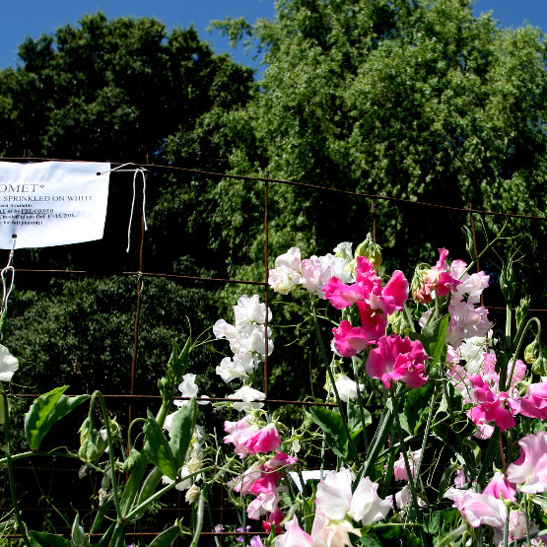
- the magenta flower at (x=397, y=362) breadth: 42 millimeters.
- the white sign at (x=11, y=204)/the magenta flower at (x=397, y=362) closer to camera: The magenta flower.
